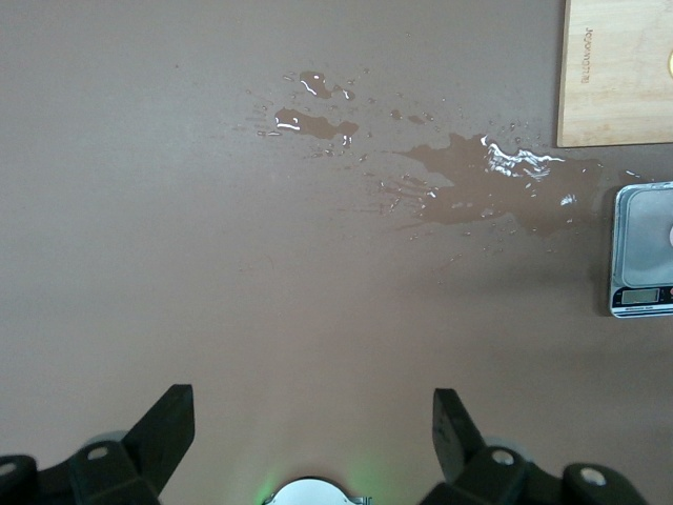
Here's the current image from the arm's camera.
The distance between the lens and the spot at (634,389) is 673mm.
The z-distance from the camera to the spot at (423,423) is 693mm.
Between the spot at (634,389) and the spot at (271,488), the distance is 646mm.
The spot at (106,74) has a depth from the camera of 583mm.
Given the spot at (271,488) and the spot at (226,148), the farther one from the lens is the spot at (271,488).
The vector from the spot at (226,148) to the spot at (423,423) has a length of 550mm.
The range from the camera to the spot at (135,211) is 625mm.
